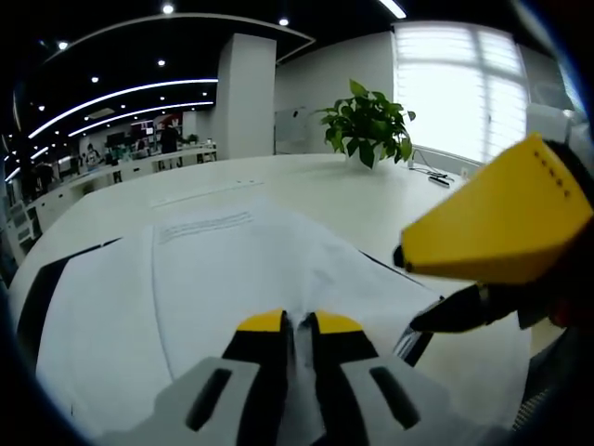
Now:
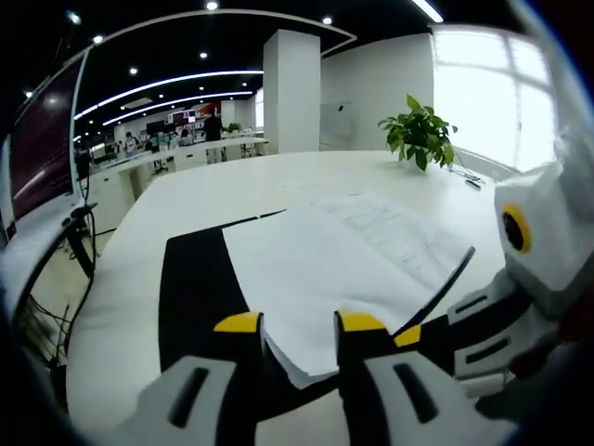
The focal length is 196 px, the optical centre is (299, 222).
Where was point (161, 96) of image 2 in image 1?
[122, 106]
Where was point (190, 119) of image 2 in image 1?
[148, 131]
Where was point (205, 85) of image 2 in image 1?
[166, 94]
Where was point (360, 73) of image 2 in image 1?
[318, 77]
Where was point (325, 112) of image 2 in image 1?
[280, 119]
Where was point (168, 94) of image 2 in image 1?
[130, 104]
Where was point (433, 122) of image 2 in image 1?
[382, 107]
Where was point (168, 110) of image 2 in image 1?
[131, 121]
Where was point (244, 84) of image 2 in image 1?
[204, 93]
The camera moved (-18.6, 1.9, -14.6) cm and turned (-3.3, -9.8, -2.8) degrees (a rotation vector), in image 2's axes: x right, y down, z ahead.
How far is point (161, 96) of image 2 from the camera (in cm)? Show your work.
Same point in image 1: (122, 106)
Lens distortion: too large to triangulate
Estimated depth ≈ 399.2 cm
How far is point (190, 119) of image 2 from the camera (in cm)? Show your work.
Same point in image 1: (148, 131)
Lens distortion: too large to triangulate
Estimated depth ≈ 381.7 cm
